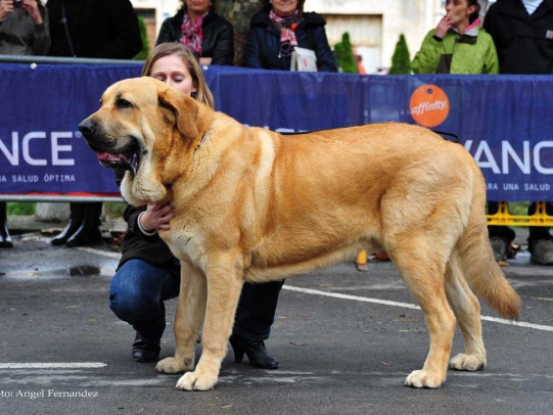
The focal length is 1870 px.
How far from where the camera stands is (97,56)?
19494 mm

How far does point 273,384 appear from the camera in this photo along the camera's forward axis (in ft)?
31.6

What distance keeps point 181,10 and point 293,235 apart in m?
9.14

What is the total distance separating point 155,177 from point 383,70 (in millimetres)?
39406

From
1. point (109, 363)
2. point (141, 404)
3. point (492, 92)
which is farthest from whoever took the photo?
point (492, 92)

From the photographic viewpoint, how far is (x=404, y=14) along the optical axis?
5304cm

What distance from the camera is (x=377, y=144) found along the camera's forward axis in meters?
9.78

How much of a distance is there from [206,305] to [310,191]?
32.9 inches

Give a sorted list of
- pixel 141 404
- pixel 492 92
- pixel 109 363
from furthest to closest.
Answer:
pixel 492 92 > pixel 109 363 > pixel 141 404

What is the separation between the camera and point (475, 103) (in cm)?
1713

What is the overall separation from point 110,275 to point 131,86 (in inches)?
297

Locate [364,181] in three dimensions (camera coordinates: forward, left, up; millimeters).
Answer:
(9681, -454, 135)

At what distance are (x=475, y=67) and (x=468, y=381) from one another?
844 cm

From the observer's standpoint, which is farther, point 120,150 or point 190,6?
point 190,6

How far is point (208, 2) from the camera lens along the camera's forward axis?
713 inches

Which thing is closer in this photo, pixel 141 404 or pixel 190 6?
pixel 141 404

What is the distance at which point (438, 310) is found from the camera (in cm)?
956

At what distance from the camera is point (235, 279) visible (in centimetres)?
934

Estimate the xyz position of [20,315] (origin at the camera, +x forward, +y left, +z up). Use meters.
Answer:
(13.33, 1.82, -0.77)

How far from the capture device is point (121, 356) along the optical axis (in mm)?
10872

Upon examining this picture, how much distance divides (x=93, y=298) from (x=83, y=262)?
3.30 meters

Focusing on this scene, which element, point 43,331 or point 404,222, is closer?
point 404,222

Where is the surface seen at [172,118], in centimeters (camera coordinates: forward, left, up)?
(920, 51, 44)
